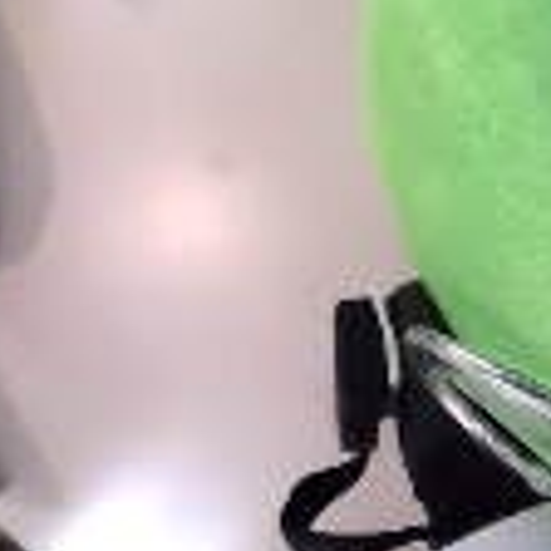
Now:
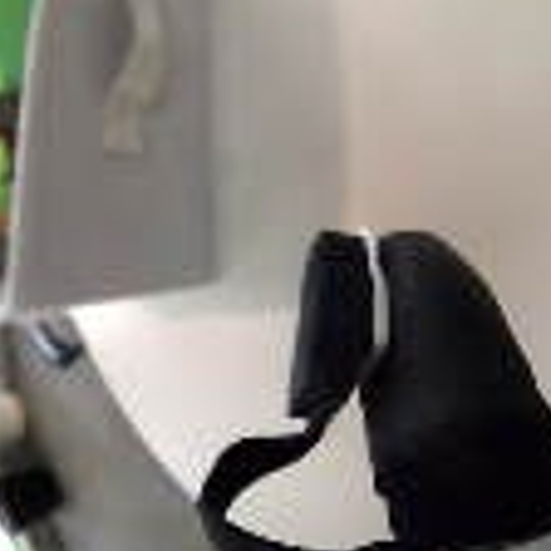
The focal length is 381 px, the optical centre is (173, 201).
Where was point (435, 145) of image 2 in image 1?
[68, 432]
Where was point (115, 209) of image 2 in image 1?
out of view
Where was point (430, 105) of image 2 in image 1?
[48, 397]
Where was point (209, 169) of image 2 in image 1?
out of view
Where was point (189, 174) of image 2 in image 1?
out of view
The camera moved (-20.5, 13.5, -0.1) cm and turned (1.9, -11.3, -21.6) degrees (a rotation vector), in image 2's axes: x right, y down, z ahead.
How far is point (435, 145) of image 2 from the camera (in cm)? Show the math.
In image 1: (68, 432)
Lens distortion: too large to triangulate
Depth ≈ 18.3 cm
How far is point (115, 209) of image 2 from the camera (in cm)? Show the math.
In image 1: out of view, so can't triangulate
Depth ≈ 21.9 cm
